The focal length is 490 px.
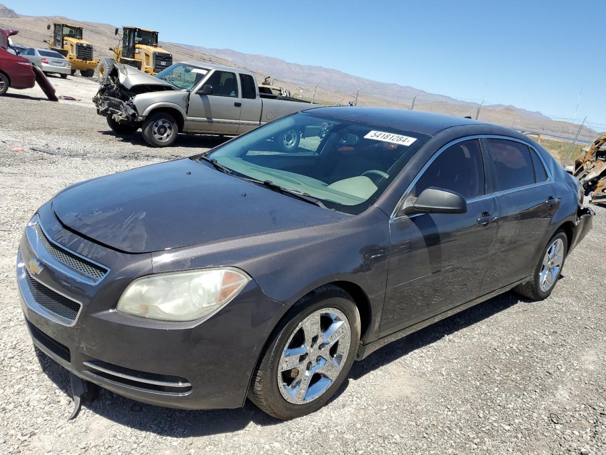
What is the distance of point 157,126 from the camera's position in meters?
10.7

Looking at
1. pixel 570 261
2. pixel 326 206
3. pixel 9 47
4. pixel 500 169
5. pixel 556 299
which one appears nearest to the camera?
pixel 326 206

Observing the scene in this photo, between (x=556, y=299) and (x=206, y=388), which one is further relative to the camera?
(x=556, y=299)

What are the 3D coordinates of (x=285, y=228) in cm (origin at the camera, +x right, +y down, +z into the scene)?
(-9, 1, 264)

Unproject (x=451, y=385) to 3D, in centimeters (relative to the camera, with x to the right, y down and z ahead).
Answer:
(104, 110, 342)

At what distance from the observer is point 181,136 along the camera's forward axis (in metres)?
13.0

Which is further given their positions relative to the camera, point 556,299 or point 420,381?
point 556,299

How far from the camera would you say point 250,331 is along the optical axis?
235 cm

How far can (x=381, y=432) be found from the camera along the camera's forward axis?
2827 mm

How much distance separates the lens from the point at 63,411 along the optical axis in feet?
8.50

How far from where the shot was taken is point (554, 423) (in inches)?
123

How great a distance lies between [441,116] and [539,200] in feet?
3.80

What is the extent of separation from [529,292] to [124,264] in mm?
4147

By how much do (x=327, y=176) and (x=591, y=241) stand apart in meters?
6.74

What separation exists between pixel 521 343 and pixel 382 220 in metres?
2.13

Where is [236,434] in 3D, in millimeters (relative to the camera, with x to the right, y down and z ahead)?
(-358, 1110, 2626)

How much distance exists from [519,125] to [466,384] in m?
47.2

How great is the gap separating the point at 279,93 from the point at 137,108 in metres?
7.98

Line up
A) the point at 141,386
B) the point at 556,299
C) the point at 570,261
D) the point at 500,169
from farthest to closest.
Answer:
1. the point at 570,261
2. the point at 556,299
3. the point at 500,169
4. the point at 141,386

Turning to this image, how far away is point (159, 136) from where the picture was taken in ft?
35.6

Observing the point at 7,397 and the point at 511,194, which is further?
the point at 511,194

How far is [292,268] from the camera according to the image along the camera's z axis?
248 cm

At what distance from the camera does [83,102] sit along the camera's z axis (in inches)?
700
